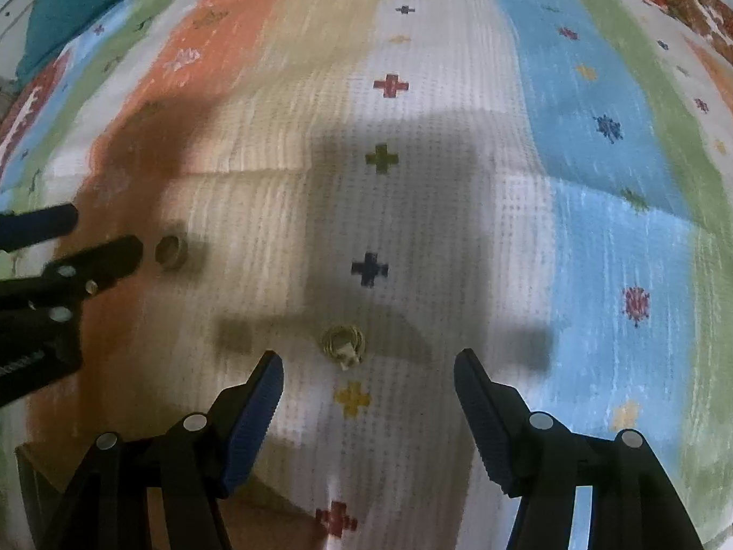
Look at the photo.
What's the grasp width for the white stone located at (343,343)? 1.8 centimetres
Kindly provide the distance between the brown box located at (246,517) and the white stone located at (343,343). 9.8 centimetres
